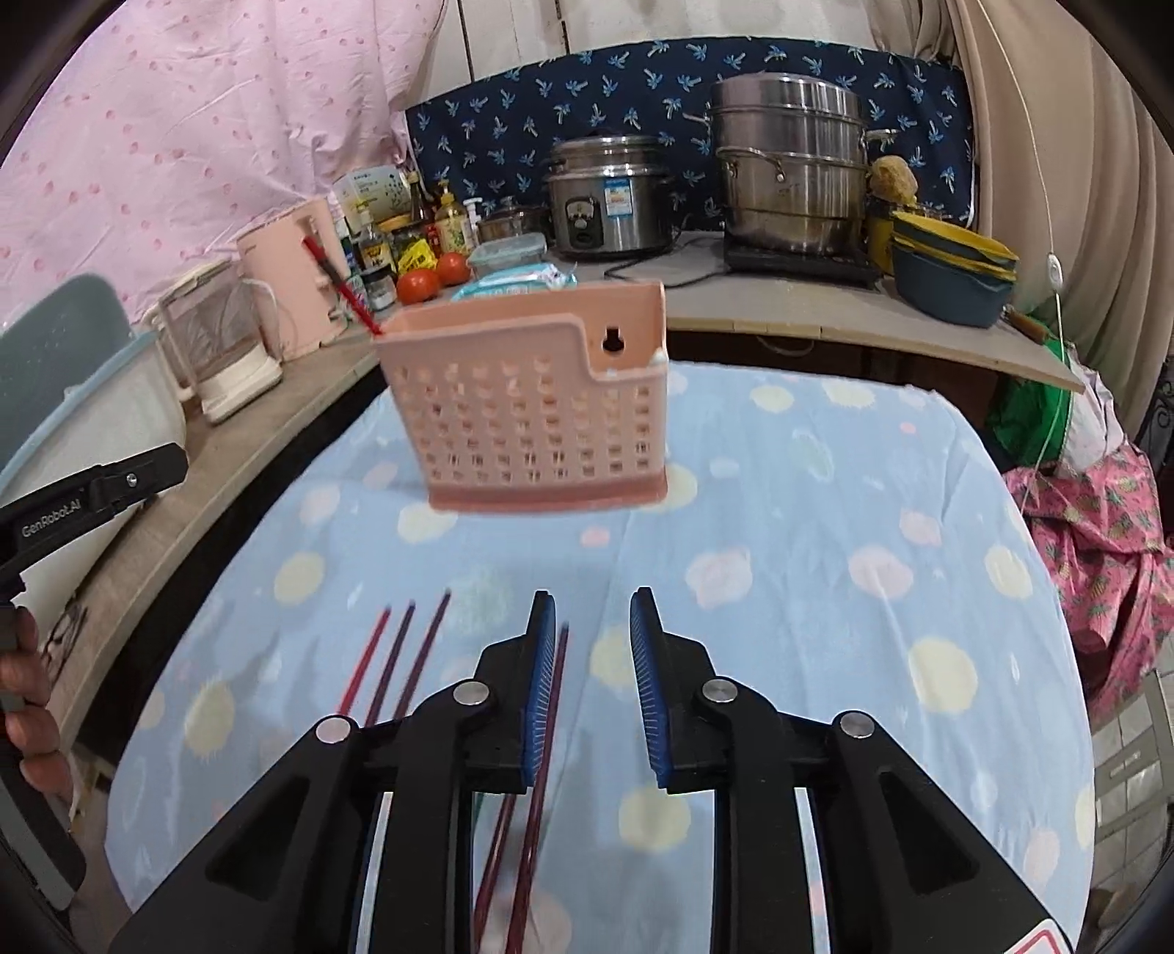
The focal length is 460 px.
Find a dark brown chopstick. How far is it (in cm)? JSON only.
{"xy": [527, 862], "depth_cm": 15.7}
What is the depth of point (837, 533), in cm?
28.1
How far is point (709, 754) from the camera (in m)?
0.065
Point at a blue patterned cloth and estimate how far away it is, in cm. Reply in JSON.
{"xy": [486, 137], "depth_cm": 89.9}
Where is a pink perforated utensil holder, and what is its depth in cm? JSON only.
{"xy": [532, 402], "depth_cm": 27.3}
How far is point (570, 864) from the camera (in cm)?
15.6
